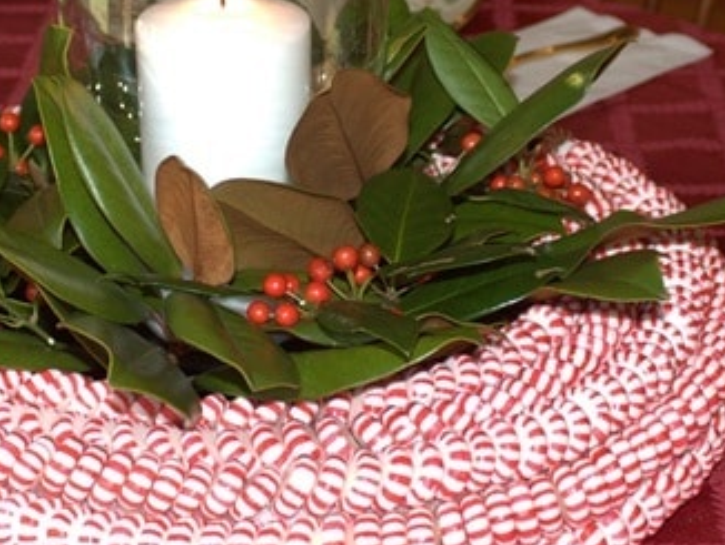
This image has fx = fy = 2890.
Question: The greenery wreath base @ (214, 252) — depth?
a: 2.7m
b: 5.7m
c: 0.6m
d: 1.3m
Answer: d

